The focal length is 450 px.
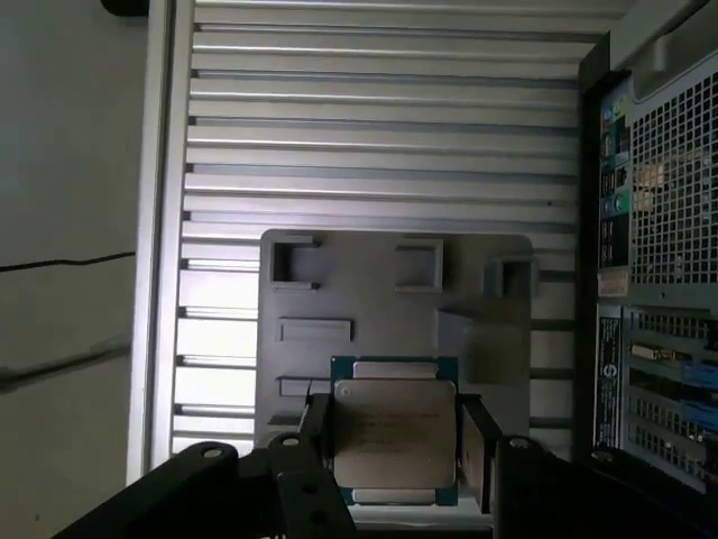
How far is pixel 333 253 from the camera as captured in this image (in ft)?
1.168

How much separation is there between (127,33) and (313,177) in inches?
46.84

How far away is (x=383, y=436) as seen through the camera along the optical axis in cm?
15.4

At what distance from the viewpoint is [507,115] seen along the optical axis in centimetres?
36.4

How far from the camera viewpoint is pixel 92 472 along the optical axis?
1185mm

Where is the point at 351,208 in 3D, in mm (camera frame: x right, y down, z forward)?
(-7, -55, 364)

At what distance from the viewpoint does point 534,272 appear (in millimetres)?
316

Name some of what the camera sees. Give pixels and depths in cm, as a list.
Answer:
- slatted table (370,135): 36.6 cm
- grey fixture plate (381,286): 35.5 cm
- cpu (395,431): 15.4 cm

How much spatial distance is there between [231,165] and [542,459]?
1.084 ft

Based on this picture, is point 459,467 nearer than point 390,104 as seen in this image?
Yes

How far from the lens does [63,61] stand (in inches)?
47.73

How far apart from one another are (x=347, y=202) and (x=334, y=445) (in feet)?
0.790

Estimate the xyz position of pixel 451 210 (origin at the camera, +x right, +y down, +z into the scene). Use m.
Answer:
(0.075, -0.053, 0.363)

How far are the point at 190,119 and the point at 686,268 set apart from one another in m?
0.370

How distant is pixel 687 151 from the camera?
24.9cm

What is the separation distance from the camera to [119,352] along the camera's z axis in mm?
714

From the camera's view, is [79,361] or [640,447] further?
[79,361]

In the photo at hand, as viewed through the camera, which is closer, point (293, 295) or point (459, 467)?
point (459, 467)
